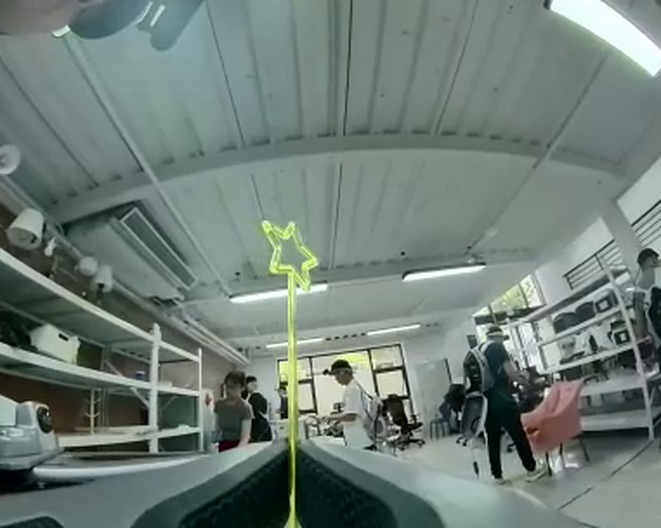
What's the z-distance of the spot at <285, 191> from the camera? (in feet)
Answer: 7.9
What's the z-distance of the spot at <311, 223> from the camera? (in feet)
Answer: 9.4
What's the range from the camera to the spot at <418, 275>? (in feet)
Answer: 11.4
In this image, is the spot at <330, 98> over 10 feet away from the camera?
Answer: no
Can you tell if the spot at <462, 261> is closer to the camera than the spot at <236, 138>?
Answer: no
